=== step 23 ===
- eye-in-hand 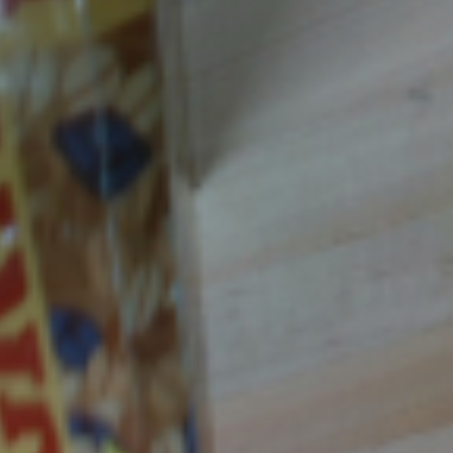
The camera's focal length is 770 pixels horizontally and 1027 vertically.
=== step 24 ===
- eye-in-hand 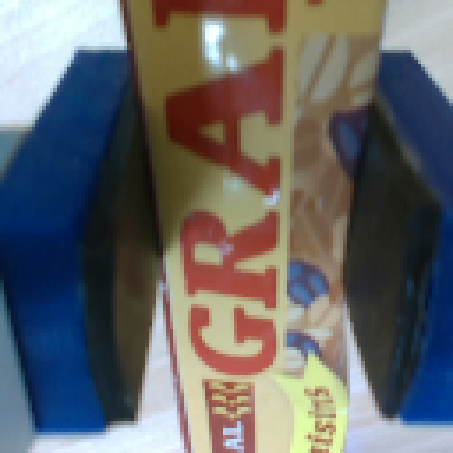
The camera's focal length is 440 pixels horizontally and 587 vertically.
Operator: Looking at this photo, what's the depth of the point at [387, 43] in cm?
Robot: Around 19.6 cm.
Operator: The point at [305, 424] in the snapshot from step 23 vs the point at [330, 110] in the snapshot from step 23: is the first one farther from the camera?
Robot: yes
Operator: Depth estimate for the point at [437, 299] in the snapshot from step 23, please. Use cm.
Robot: The camera is 26.6 cm from the point at [437, 299] in the snapshot from step 23.
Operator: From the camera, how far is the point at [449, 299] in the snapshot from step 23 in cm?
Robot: Its depth is about 26.6 cm.
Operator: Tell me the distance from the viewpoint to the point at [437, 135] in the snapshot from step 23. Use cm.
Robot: It's roughly 23.7 cm from the lens.
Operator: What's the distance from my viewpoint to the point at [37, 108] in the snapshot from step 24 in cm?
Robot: Roughly 19.1 cm from the viewpoint.
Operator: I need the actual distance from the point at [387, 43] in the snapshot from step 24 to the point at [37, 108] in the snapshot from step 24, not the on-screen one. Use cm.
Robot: My estimate is 15.5 cm.
